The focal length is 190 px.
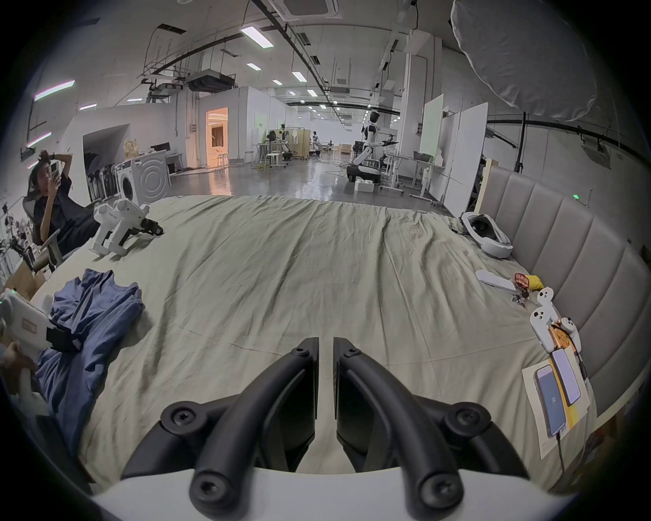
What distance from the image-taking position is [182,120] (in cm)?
415.8

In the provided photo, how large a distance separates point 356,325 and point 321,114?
713.1 centimetres

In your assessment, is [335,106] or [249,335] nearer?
[249,335]

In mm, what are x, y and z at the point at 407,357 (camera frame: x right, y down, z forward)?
(127, 150, 260)

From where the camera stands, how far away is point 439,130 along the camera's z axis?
253.3 centimetres

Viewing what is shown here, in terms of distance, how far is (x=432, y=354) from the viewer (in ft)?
0.857

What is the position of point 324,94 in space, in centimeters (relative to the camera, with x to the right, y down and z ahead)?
(-2.8, -570.3, 500.9)

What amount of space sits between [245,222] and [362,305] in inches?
19.24

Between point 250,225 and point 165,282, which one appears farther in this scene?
point 250,225

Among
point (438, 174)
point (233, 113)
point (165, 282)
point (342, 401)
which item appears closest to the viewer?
point (342, 401)

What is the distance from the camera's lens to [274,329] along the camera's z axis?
28.9cm

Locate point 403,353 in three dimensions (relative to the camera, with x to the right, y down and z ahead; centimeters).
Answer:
(12.3, 14.6, 26.6)

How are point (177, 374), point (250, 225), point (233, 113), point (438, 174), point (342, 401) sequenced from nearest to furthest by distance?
point (342, 401) < point (177, 374) < point (250, 225) < point (438, 174) < point (233, 113)

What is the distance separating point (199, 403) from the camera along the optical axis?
0.168 m

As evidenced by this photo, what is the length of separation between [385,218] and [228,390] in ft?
2.407

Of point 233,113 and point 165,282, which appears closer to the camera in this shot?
point 165,282

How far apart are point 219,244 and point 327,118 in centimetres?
682.5

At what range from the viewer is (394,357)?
0.261m

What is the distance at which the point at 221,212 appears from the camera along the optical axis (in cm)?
69.4

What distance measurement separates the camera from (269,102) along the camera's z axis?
5.235 m

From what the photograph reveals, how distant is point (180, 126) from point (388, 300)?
7886mm

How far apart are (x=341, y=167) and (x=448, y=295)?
211.57 inches

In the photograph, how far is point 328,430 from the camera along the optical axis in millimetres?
170
